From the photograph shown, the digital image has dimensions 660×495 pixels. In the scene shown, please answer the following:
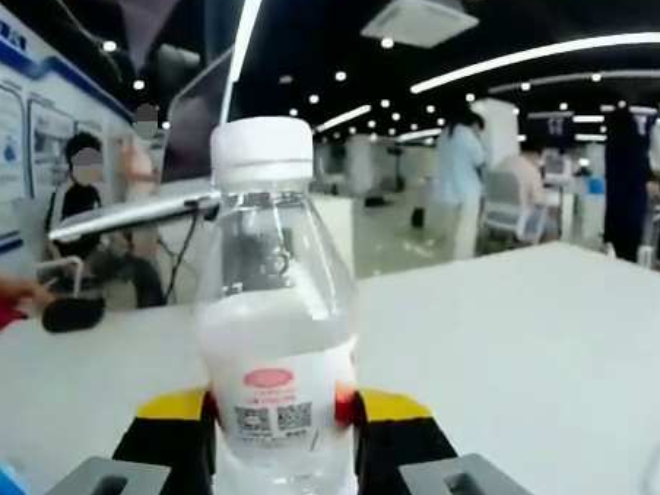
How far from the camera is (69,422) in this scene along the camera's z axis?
0.141m

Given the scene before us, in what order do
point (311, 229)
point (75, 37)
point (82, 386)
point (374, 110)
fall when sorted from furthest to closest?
point (374, 110), point (75, 37), point (82, 386), point (311, 229)

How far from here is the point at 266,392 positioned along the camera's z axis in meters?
0.082

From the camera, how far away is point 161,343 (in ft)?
0.906

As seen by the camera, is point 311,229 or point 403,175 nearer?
point 311,229

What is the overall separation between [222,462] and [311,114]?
15.719ft

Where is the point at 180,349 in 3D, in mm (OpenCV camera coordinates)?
(-145, 101, 268)

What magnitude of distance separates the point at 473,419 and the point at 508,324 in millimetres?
164

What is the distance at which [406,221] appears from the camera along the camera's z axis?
4677 millimetres

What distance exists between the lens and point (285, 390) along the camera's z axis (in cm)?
8.2

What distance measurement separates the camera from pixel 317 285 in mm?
89

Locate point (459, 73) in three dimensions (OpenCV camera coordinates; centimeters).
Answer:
(190.8, -242.3, 362.3)

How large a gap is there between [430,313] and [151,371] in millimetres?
301

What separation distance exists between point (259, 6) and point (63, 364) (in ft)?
10.634

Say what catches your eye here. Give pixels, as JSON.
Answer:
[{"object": "clear water bottle", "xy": [275, 351]}]

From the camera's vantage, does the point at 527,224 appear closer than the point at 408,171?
Yes

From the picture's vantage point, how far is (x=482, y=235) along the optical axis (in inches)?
102.85

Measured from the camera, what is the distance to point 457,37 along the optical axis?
8.916ft
